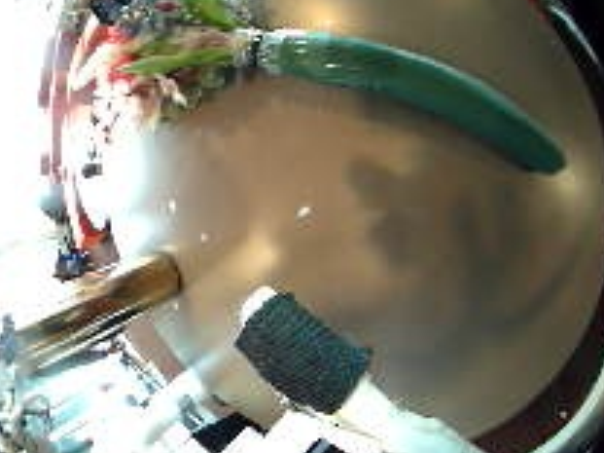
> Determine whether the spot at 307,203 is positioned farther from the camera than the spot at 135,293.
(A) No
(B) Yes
(A) No
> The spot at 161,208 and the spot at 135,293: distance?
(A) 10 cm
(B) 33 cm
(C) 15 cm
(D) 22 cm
(C) 15 cm
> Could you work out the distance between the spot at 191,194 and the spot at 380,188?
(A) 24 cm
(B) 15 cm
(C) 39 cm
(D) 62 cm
(A) 24 cm
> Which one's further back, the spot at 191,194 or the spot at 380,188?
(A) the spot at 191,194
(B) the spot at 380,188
(A) the spot at 191,194
